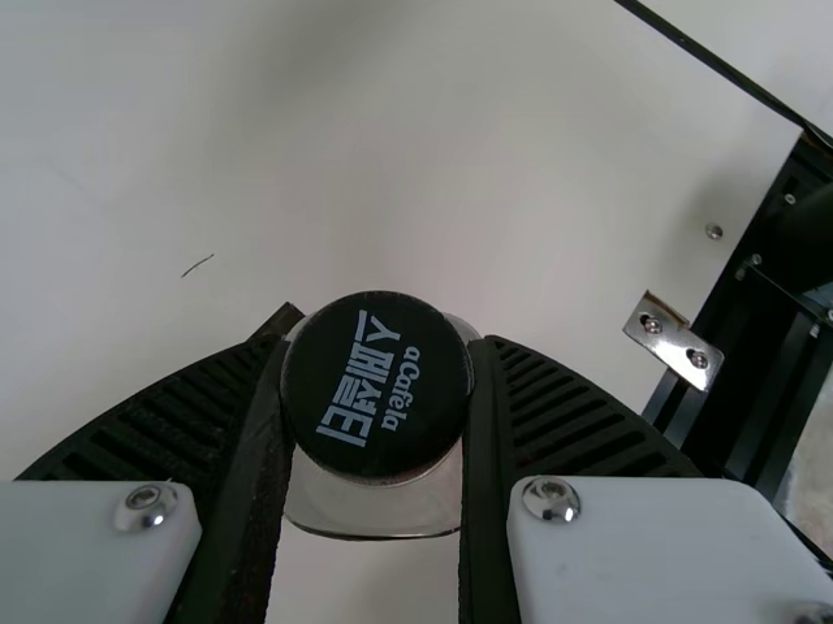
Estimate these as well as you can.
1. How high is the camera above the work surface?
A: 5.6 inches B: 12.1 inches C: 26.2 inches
B
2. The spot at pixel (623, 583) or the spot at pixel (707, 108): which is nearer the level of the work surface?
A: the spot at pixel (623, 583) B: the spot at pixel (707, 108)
B
